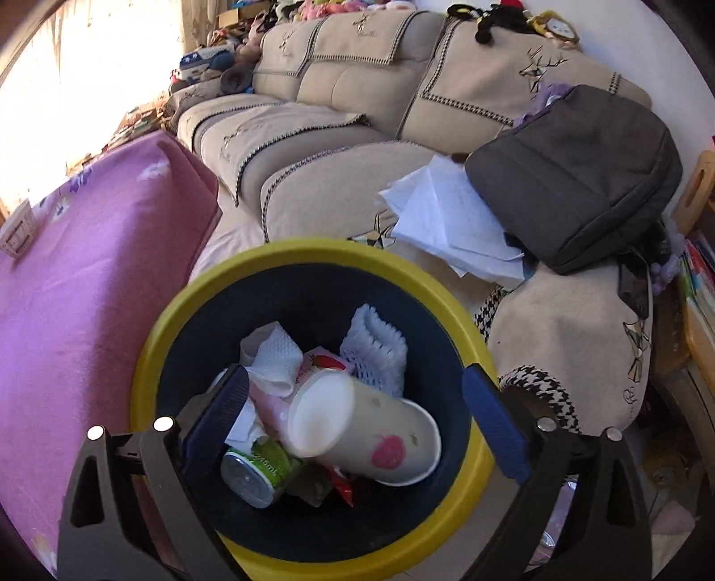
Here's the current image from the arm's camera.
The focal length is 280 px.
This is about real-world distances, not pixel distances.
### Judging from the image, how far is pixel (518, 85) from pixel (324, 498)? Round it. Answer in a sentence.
As the crow flies, pixel (518, 85) to pixel (324, 498) is 39in.

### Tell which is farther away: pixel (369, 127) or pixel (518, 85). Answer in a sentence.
Between pixel (518, 85) and pixel (369, 127), the one that lies farther from the camera is pixel (369, 127).

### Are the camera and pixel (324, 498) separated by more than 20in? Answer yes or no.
No.

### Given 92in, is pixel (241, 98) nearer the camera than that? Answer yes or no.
Yes.

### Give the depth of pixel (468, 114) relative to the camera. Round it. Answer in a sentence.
The distance between the lens and pixel (468, 114) is 26in.

